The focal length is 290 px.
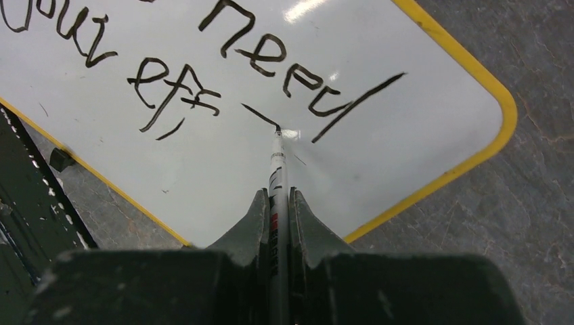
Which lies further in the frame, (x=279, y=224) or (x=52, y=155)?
(x=52, y=155)

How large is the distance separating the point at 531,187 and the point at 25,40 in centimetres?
54.7

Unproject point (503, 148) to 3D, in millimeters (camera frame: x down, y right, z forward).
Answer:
(-19, 271, 360)

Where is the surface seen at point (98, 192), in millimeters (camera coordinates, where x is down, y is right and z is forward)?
(31, -202, 313)

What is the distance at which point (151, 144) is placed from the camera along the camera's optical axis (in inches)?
9.56

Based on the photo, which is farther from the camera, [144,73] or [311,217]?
[144,73]

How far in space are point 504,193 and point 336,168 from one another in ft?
0.963

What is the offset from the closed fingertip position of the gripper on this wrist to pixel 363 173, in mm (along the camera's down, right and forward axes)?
(-10, 52, 41)

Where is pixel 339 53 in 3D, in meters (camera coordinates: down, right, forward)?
(-0.060, 0.029, 0.158)

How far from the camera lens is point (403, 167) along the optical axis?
180mm

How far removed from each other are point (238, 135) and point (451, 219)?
0.959 feet

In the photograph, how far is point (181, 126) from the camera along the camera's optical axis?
0.221 meters

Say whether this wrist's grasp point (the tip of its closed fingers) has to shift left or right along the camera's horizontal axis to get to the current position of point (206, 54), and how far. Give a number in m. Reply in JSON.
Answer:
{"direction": "left", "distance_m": 0.048}

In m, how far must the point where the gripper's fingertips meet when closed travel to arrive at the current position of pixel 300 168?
0.058

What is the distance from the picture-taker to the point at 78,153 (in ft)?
0.923

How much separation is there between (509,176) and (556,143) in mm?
76

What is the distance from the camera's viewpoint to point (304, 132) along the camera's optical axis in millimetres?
189

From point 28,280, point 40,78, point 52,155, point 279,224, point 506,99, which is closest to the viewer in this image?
point 279,224

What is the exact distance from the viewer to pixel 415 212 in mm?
351

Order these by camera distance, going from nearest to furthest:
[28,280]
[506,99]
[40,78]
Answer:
[506,99]
[40,78]
[28,280]

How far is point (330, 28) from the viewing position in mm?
153

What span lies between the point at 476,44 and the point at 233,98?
326mm

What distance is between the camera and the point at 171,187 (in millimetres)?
263

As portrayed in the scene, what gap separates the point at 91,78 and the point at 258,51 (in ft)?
0.477

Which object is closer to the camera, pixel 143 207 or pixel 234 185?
pixel 234 185

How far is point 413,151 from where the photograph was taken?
0.172 meters

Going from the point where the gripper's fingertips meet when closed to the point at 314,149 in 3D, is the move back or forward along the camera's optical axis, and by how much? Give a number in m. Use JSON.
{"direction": "forward", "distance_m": 0.044}
